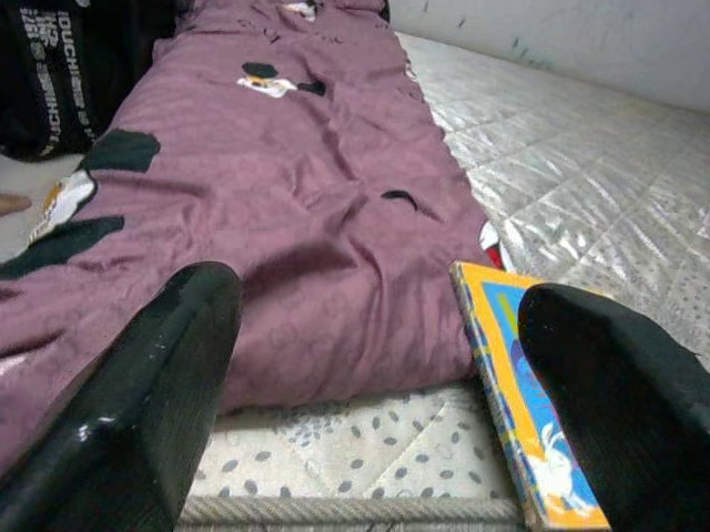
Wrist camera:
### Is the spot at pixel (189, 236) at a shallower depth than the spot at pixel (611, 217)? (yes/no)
Yes

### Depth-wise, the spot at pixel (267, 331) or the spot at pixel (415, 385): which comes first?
spot at pixel (267, 331)

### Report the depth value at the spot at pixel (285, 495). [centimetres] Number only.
23.1

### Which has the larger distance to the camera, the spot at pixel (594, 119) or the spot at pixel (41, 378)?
spot at pixel (594, 119)

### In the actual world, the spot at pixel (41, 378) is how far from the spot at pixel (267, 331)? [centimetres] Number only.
9.6

